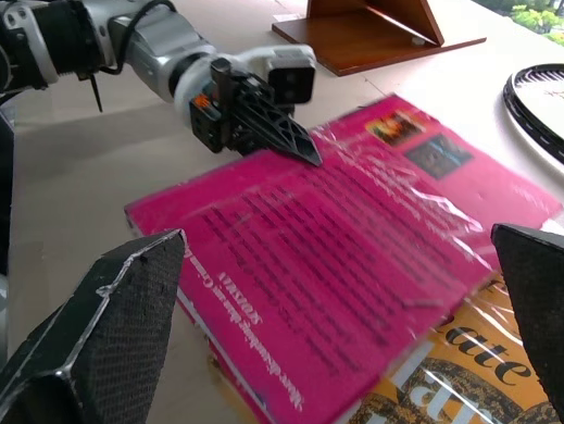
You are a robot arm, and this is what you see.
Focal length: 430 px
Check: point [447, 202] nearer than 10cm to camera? nope
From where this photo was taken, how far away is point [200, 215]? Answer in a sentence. Point [200, 215] sits about 23.9cm away.
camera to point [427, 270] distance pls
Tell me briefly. Somewhere near 22.2cm.
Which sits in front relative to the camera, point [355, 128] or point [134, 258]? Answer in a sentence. Point [134, 258] is nearer the lens.
